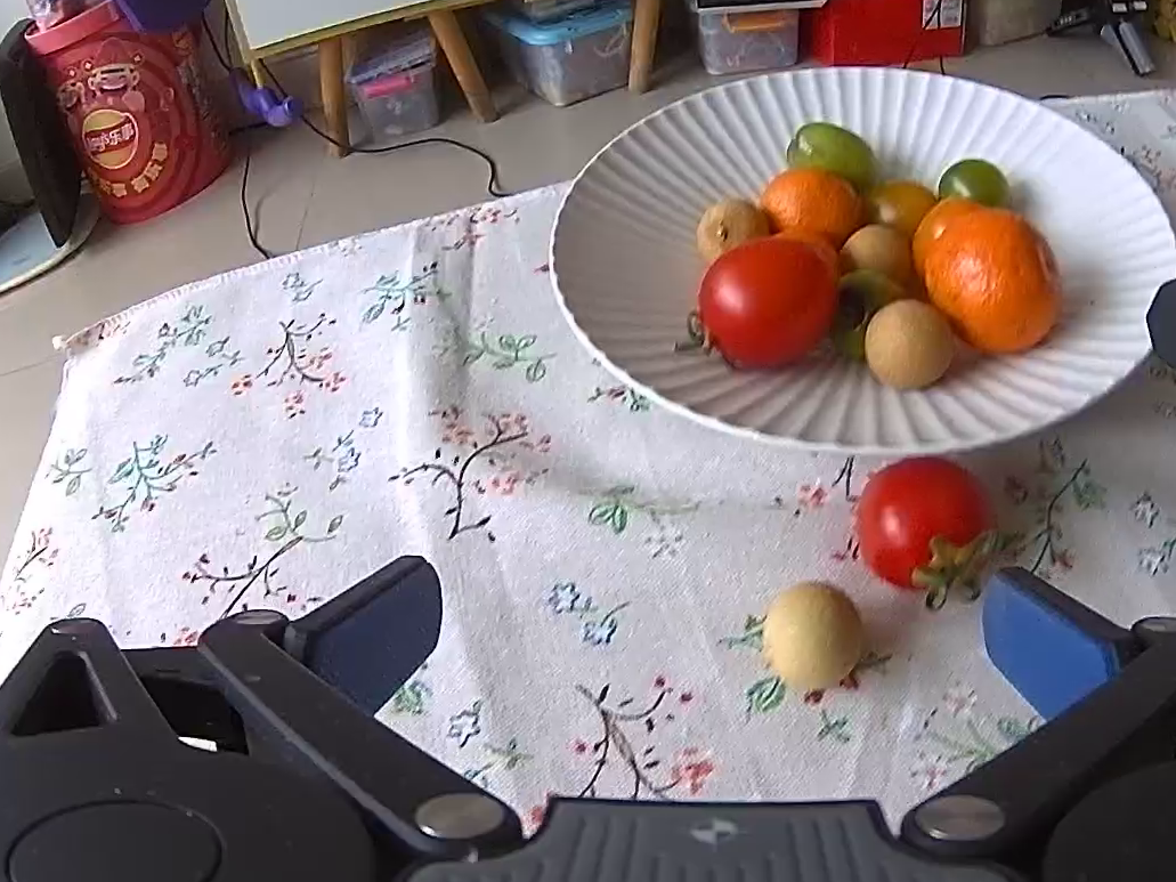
Width-wise, the red tomato at [768, 301] comes in at 40 millimeters.
Comparing how far the red tomato at [768, 301] and the floral cloth at [283, 415] are from the camera, the farther is the floral cloth.
Of the white ribbed plate at [853, 107] and the loose tomato at [922, 520], the camera is closer to the loose tomato.
Between the loose longan at [813, 634] and the red drum at [146, 119], the one that lies farther from the camera is the red drum.
